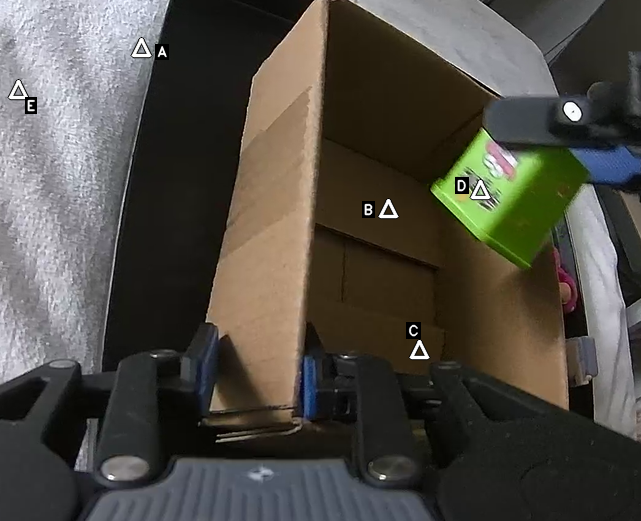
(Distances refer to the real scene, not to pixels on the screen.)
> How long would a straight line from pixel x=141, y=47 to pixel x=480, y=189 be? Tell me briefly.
8.8 inches or so.
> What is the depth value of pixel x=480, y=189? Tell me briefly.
About 6.4 inches from the camera.
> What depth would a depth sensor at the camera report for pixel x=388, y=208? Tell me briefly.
Close to 10.9 inches.
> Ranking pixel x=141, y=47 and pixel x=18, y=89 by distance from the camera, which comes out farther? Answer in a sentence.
Pixel x=141, y=47 is more distant.
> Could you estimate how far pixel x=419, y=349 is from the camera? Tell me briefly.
9.9 inches from the camera.
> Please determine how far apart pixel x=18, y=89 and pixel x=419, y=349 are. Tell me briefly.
Just about 10.5 inches.
